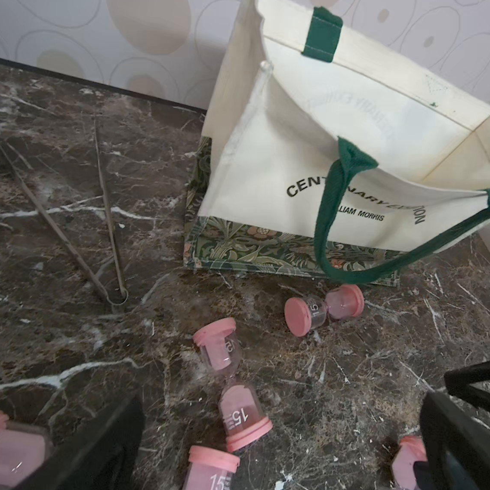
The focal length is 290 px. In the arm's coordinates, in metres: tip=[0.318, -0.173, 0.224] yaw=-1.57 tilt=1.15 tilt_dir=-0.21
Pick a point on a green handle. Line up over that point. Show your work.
Green handle: pixel (354, 161)
Spot straight below the gripper: (177, 448)
Error right in the image: about 0.055 m
Error up in the image: about 0.145 m
Image right, in the arm's axes = (cos(yaw), sin(yaw)) = (cos(-1.57), sin(-1.57)) = (0.001, -1.000)
Image up, in the arm's axes = (-sin(yaw), cos(yaw)) = (1.000, 0.001)
Move = error right * image right + error up * image up = 0.055 * (0.001, -1.000) + 0.145 * (1.000, 0.001) = (0.145, -0.055) m
New position = tip + move = (0.318, -0.173) + (0.145, -0.055) = (0.463, -0.228) m
Length of the move = sqrt(0.145^2 + (-0.055)^2) = 0.155 m
Lined up already (within 0.02 m)? 0.155 >= 0.02, so no
